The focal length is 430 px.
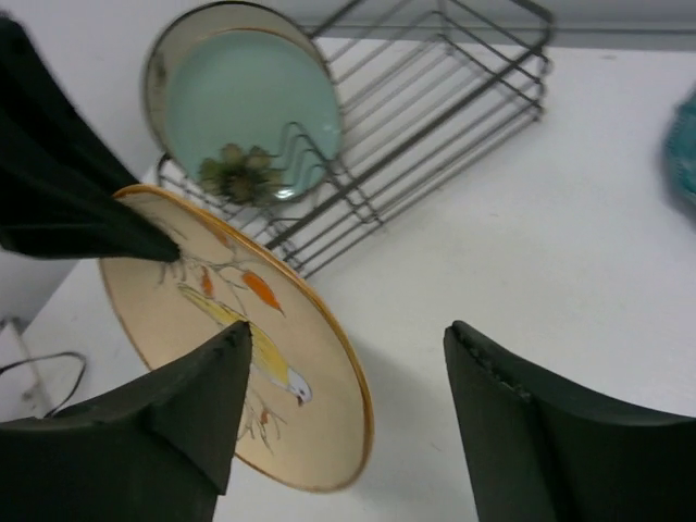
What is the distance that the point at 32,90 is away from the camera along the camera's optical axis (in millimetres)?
189

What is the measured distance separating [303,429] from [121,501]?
0.18 m

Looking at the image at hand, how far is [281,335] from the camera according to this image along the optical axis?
21.9 centimetres

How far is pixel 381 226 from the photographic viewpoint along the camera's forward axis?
1.501ft

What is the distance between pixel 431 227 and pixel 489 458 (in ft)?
1.11

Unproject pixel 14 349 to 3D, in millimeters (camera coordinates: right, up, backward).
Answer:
(-551, -139, -688)

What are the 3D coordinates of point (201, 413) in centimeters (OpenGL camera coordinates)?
(-3.5, -3.5, -9.9)

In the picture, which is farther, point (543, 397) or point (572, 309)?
point (572, 309)

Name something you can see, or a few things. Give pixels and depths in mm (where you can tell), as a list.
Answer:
- pale aqua plate [248,107]: 466 mm
- dish rack [435,109]

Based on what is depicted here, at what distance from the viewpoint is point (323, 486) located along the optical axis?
242 mm

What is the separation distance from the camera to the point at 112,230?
8.59 inches

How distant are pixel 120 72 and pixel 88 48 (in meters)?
0.06

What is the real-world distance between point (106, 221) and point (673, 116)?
0.44 meters

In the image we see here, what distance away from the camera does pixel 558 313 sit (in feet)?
1.10

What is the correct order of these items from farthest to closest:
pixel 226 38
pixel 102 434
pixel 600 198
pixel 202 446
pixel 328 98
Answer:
pixel 328 98
pixel 226 38
pixel 600 198
pixel 202 446
pixel 102 434

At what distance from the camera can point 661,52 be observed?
1.307 feet

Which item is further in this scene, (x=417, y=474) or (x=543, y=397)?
(x=417, y=474)

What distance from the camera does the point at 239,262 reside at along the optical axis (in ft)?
0.70
